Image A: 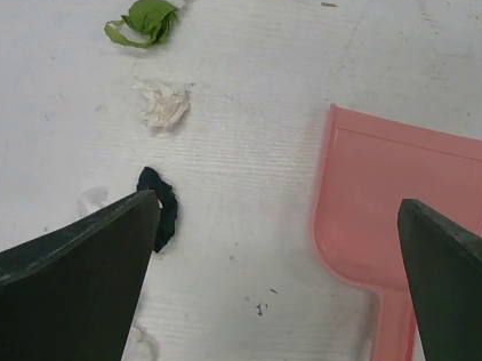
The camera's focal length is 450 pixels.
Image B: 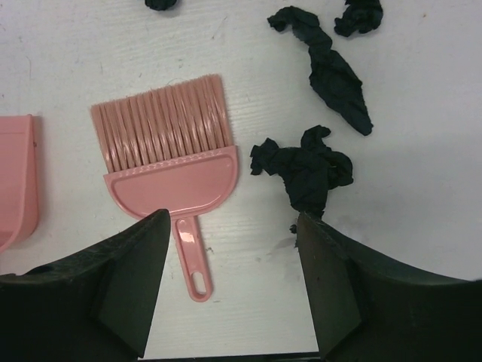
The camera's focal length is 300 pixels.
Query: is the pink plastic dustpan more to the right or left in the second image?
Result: left
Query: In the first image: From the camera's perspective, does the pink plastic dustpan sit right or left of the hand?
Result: right
